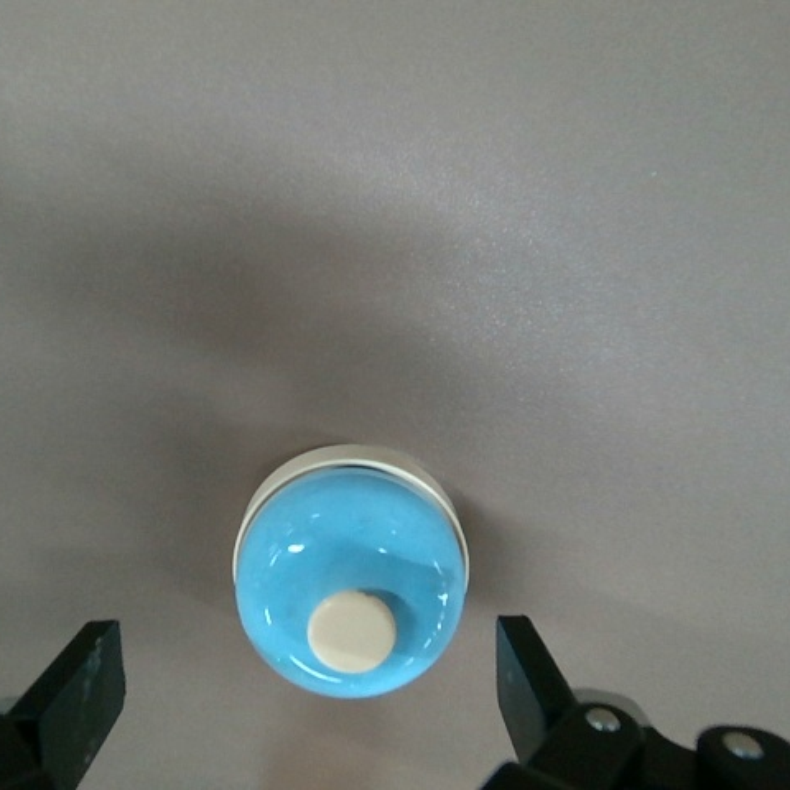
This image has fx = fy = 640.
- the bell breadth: 5.7 cm.
